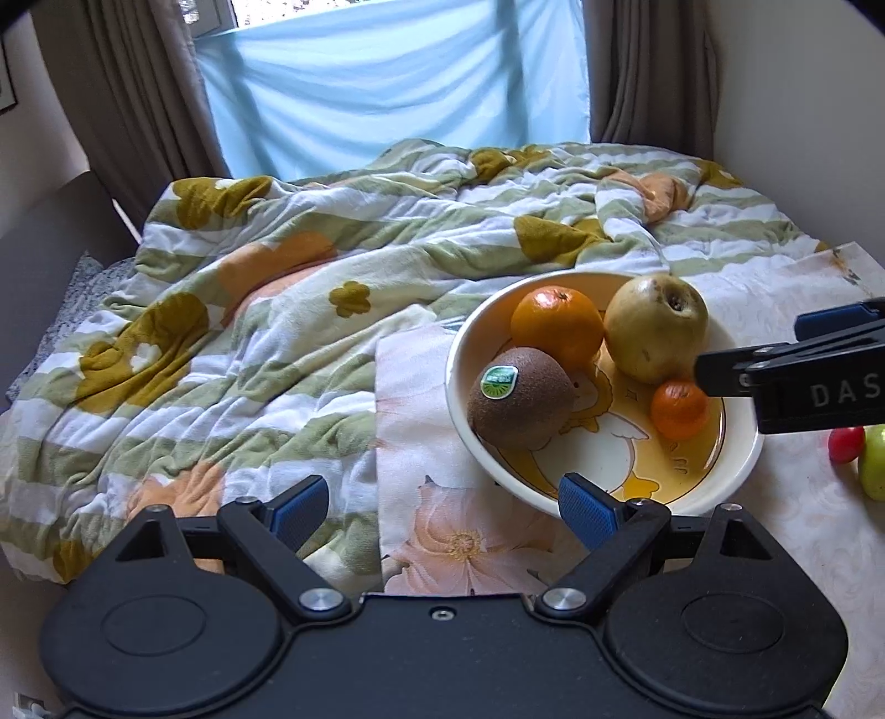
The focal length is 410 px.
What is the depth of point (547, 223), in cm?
65.5
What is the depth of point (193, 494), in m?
0.466
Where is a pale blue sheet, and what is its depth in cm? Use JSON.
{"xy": [308, 95], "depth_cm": 105.8}
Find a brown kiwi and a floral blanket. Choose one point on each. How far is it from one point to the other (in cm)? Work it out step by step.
Brown kiwi: pixel (520, 420), depth ≈ 20.0 cm
Floral blanket: pixel (222, 375), depth ≈ 61.6 cm
Difference in the image plane ≈ 40.5 cm
Depth difference = 61.6 − 20.0 = 41.6 cm
Straight-line distance = √(difference in the image plane² + depth difference²) = √(40.5² + 41.6²) = 58.1 cm
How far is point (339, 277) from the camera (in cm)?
63.6
